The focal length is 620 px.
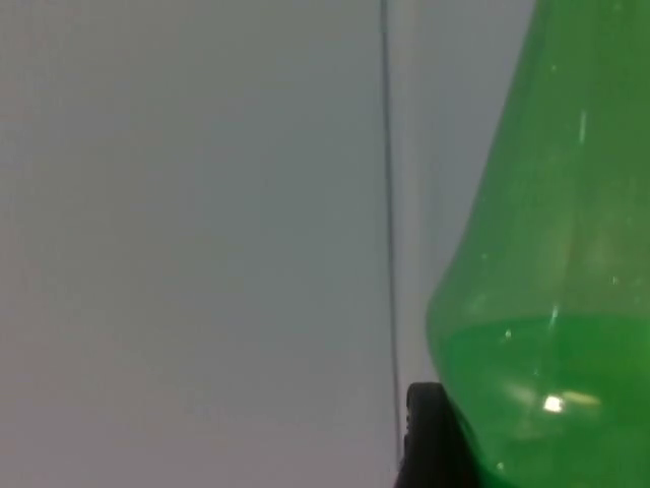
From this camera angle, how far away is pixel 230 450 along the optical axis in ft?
1.067

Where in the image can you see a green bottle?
(548, 306)

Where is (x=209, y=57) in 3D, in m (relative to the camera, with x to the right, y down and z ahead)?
(-0.057, -0.095, 0.299)

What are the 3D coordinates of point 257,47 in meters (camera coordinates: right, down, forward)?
(-0.035, -0.103, 0.308)

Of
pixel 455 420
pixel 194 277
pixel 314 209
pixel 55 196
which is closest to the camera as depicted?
pixel 455 420

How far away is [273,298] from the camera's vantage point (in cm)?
33.0

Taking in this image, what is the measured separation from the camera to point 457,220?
348mm

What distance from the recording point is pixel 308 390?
338 mm

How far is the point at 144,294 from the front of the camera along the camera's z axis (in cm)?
30.5

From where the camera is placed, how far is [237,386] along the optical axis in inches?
12.56

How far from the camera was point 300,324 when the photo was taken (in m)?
0.328

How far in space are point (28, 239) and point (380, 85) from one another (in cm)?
19.5

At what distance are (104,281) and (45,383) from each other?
0.169 ft

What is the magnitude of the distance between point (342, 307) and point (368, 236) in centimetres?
4.3

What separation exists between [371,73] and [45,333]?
0.696 ft

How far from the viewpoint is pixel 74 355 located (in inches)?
11.32

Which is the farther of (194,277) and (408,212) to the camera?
(408,212)

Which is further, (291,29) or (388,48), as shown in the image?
(388,48)
